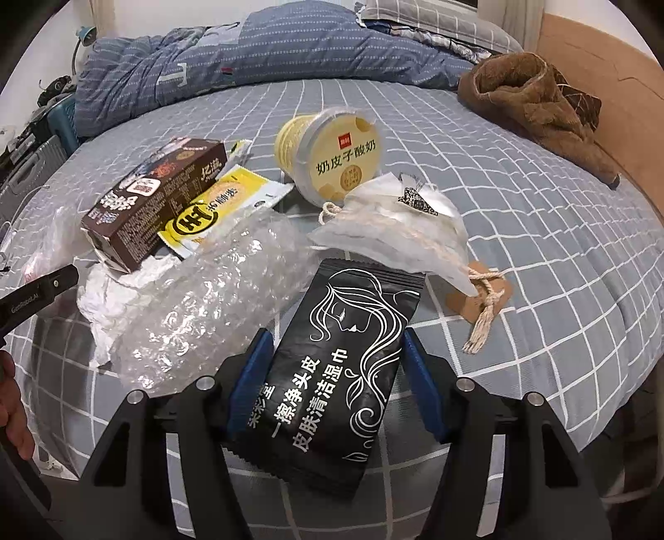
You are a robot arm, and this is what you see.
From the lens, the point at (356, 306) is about 12.7 centimeters away.
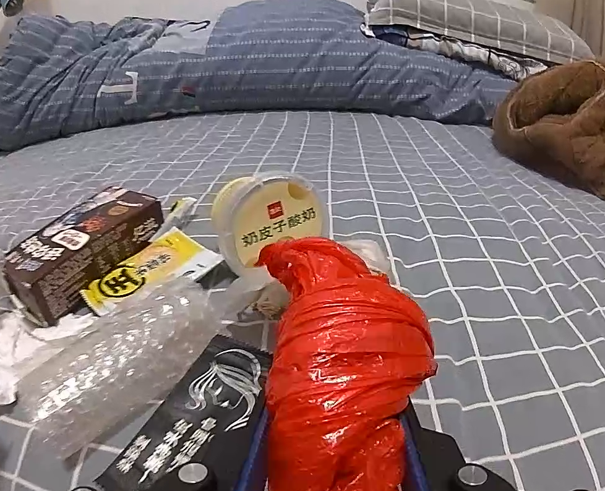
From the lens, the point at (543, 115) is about 56.4 centimeters away.
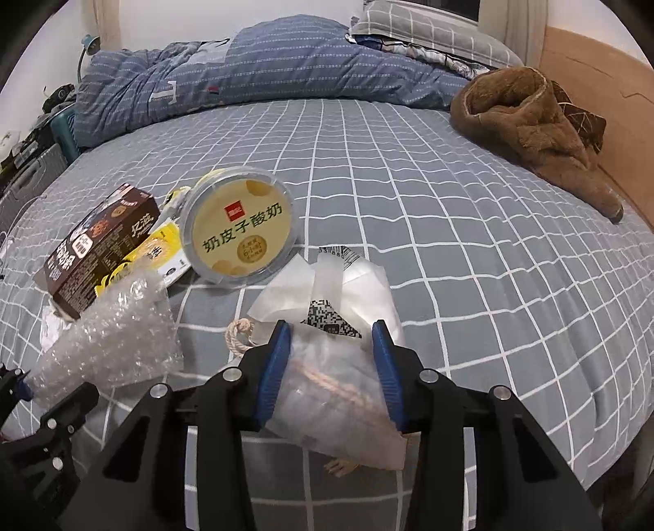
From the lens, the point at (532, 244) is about 22.1 centimeters away.
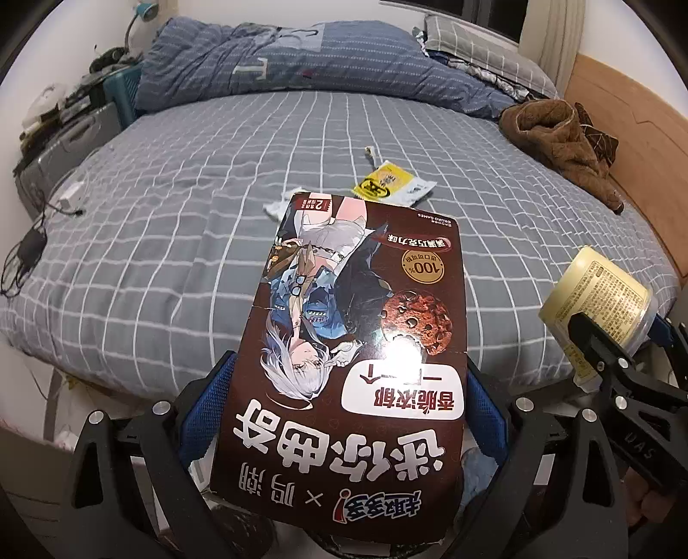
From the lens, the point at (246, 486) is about 6.7 centimeters away.
